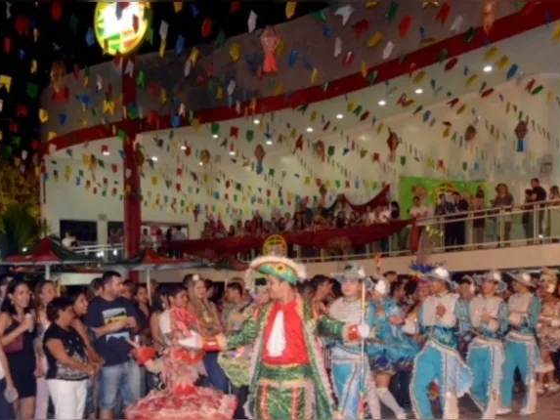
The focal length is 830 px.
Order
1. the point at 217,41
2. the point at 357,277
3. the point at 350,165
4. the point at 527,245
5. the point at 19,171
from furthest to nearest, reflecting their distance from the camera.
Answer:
the point at 19,171 > the point at 350,165 > the point at 217,41 > the point at 527,245 > the point at 357,277

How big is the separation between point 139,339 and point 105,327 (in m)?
1.19

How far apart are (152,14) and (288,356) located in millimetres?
17686

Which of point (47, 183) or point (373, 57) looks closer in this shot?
point (373, 57)

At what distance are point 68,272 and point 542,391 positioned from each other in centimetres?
1086

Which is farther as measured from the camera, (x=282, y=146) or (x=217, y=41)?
(x=282, y=146)

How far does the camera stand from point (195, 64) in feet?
70.8

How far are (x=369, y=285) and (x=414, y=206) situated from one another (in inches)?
406

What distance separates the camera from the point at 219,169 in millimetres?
27906

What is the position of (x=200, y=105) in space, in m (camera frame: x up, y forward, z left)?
(2.72, 21.65, 2.07)

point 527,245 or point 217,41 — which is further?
point 217,41

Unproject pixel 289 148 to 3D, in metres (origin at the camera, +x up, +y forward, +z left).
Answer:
(1.87, 25.47, -0.30)

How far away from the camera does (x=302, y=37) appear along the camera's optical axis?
63.6ft

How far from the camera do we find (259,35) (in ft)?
66.4

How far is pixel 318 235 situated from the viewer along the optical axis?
18.3 m

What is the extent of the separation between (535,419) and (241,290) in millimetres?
4101

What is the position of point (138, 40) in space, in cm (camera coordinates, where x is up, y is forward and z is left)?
(424, 2069, 354)

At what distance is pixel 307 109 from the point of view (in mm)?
20935

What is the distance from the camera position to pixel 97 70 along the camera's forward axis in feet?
74.9

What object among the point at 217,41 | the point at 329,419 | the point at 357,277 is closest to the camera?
the point at 329,419

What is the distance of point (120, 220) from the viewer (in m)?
29.5

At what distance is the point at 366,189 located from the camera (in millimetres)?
23423

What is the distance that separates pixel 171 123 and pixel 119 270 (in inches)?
188
